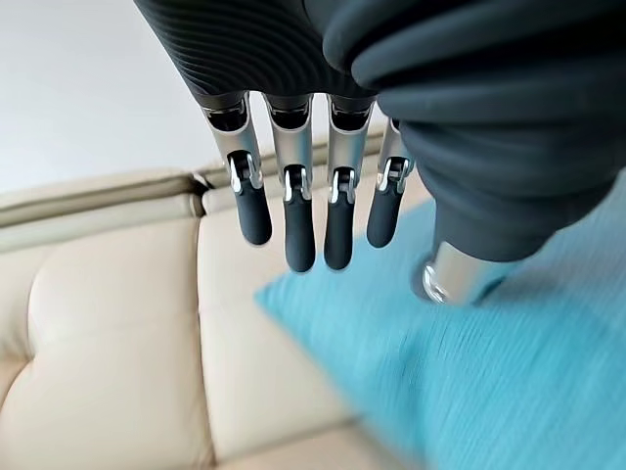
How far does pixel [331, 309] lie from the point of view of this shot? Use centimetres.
It's 28.9 centimetres away.
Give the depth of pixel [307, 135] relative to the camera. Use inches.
Maybe 5.3 inches.
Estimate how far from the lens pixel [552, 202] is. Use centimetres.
6.3 centimetres from the camera.
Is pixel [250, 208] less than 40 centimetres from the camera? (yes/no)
Yes
